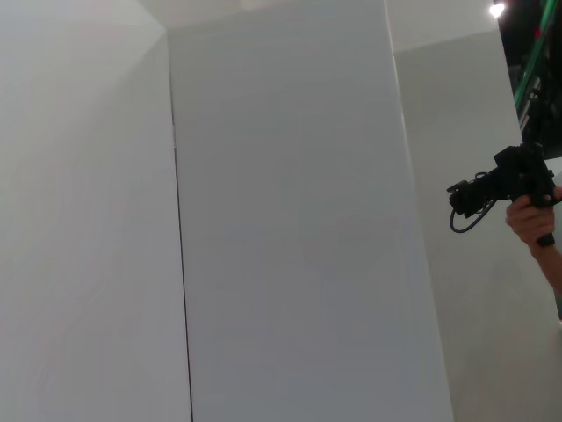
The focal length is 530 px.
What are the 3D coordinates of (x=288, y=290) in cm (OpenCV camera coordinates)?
(2.1, 12.0, 83.0)

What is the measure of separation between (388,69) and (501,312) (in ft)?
3.622

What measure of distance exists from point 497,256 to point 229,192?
1.151m

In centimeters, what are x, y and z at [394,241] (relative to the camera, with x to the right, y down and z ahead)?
(18.1, 4.3, 81.0)

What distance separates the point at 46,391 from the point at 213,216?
387mm

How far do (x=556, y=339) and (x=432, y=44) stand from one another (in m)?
1.045

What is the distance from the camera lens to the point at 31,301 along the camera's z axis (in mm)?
571

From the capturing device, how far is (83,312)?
646mm

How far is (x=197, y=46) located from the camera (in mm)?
950

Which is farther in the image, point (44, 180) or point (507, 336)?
point (507, 336)

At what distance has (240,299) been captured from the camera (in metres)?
0.844

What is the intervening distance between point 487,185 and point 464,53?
3.261 ft

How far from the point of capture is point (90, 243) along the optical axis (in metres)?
0.683

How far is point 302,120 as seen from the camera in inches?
34.60

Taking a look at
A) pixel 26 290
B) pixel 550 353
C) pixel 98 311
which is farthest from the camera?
pixel 550 353

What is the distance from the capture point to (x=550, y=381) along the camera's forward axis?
1604mm

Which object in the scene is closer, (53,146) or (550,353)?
(53,146)

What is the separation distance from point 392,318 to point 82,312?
0.431 meters

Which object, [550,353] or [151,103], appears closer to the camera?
[151,103]

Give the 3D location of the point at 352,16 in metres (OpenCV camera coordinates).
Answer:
(0.129, -0.328, 0.896)

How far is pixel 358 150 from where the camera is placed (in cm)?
84.8

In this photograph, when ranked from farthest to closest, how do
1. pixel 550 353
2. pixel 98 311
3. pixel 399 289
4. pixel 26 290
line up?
pixel 550 353 > pixel 399 289 > pixel 98 311 > pixel 26 290

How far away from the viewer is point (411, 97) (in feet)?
6.091
